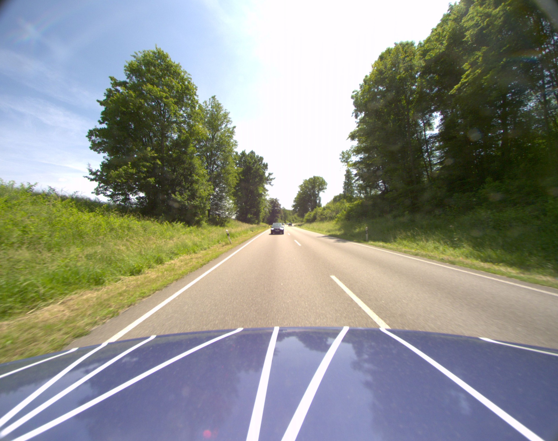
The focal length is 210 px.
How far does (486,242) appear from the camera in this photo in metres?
9.80

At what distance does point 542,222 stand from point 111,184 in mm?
27224

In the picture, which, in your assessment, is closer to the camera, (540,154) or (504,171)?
(540,154)

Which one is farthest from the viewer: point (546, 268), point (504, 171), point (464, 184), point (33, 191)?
point (464, 184)

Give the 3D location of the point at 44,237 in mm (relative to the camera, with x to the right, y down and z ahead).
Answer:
(-7737, 566, 6703)

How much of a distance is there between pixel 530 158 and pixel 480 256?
1809 cm

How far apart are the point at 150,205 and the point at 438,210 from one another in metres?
26.4

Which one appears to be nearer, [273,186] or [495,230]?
[495,230]

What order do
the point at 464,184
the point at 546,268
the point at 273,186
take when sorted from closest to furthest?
the point at 546,268
the point at 464,184
the point at 273,186

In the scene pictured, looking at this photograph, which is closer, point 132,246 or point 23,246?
point 23,246

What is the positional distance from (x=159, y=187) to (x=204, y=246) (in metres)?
12.0

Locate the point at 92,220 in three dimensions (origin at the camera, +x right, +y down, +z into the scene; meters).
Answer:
(-10.40, -0.02, 11.37)

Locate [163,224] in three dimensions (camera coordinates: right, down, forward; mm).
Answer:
(-9839, 364, 17392)

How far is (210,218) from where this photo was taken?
2662 cm

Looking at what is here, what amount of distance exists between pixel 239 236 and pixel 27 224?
1742 centimetres

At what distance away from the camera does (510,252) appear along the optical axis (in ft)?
28.2

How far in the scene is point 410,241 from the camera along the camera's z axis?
42.0 ft

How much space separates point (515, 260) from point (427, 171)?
2685 cm

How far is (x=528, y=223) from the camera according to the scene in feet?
32.3

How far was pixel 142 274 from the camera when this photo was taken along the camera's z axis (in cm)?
699

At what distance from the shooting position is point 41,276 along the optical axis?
14.9ft

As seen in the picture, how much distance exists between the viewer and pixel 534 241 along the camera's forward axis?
8239 mm

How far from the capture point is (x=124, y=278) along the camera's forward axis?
20.9 ft
